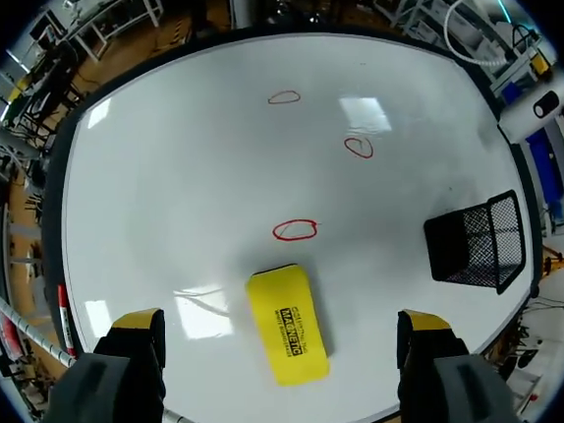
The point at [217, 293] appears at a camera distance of 178 millimetres.
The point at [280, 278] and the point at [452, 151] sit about 290 millimetres from each other.
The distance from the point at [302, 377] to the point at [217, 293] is 111 millimetres.
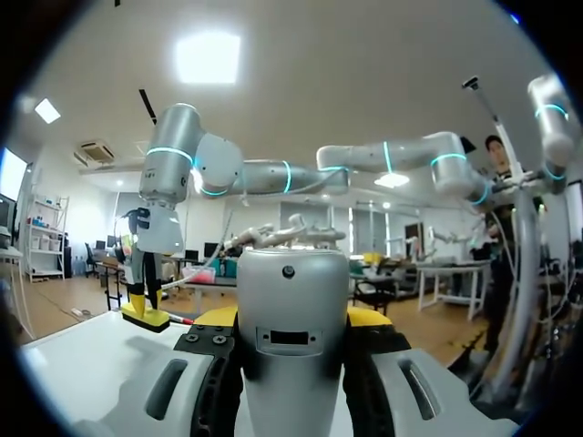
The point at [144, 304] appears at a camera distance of 246 millimetres.
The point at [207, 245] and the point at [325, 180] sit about 4348 millimetres from each other.
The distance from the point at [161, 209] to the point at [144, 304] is 177 millimetres.
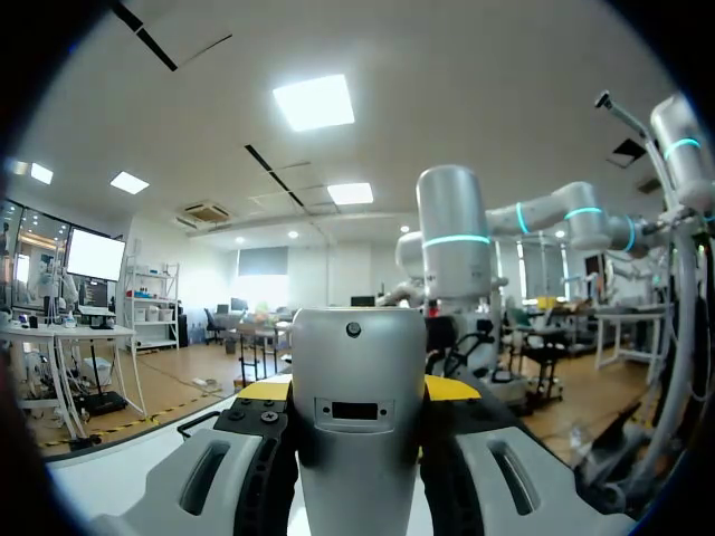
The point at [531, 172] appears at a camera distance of 2363 millimetres.
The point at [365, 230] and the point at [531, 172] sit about 3303 millimetres from each other.
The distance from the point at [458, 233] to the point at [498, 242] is 5190 millimetres.
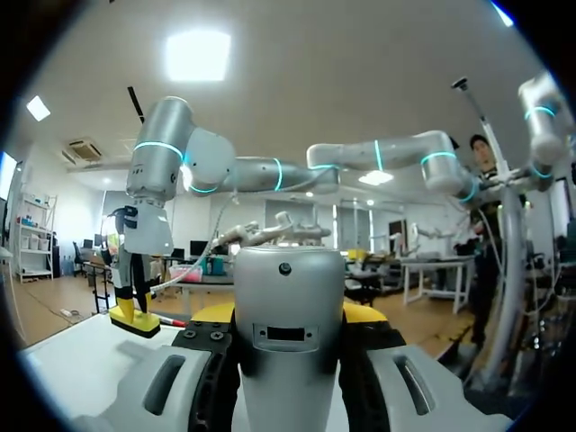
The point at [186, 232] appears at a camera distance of 4098 millimetres.
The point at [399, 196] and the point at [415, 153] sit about 5275 millimetres from each other.
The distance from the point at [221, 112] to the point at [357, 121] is 1801 millimetres.
